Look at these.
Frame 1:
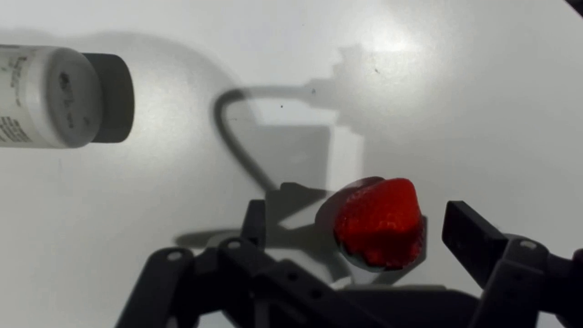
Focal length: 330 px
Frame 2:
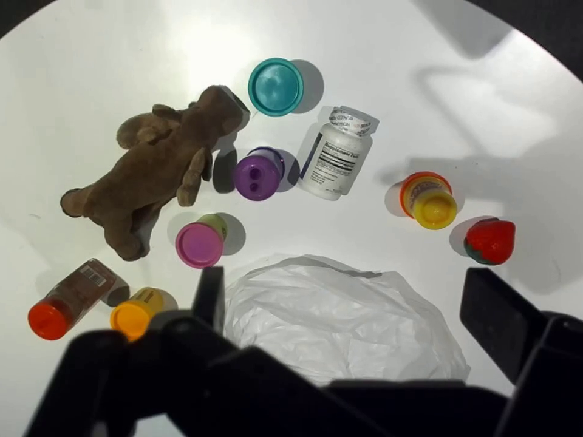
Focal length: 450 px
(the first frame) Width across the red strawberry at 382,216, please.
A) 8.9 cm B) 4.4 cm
B
